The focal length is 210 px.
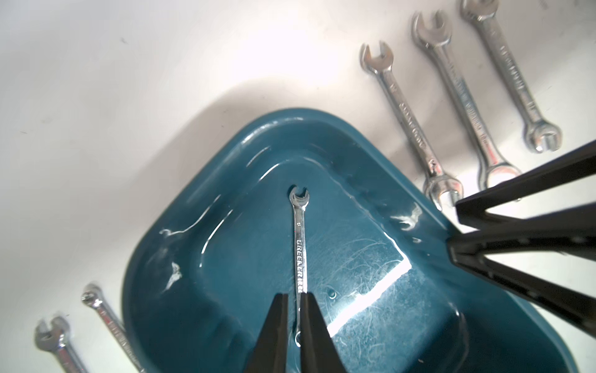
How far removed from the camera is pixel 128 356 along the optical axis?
171 mm

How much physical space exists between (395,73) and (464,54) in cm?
6.5

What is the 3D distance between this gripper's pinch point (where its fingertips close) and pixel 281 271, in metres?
0.076

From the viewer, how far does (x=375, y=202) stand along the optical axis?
0.161 metres

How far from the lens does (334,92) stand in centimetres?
17.9

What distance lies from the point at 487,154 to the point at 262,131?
0.634ft

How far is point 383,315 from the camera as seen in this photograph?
0.171 m

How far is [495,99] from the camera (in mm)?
183

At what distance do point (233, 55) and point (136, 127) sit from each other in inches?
3.97

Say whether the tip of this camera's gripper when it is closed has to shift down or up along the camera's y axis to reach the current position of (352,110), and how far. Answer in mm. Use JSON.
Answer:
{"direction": "up", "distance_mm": 109}

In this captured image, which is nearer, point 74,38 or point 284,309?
point 284,309

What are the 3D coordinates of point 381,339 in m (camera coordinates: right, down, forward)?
(0.070, 0.120, 0.171)

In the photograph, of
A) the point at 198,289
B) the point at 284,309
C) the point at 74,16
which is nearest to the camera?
the point at 284,309

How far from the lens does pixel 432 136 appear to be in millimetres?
181

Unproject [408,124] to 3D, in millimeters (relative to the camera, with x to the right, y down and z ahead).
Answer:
(97, -47, 179)

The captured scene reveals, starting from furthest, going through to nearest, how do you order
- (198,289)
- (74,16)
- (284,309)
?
(74,16)
(198,289)
(284,309)

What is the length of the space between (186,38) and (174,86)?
4.1 cm

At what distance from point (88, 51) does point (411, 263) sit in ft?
1.061

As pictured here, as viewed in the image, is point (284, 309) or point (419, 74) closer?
point (284, 309)

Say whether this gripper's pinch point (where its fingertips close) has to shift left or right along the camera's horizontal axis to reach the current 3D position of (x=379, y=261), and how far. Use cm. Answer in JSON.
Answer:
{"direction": "right", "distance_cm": 6.9}

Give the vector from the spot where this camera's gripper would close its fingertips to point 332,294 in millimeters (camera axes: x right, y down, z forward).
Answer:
(31, 35, 76)

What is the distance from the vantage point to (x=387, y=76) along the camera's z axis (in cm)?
18.1

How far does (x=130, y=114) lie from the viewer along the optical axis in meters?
0.178

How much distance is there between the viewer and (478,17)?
0.602ft

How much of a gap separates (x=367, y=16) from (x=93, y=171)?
0.267 meters

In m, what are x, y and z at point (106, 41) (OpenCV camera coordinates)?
(-0.164, -0.114, 0.180)

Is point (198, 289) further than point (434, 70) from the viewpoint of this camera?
No
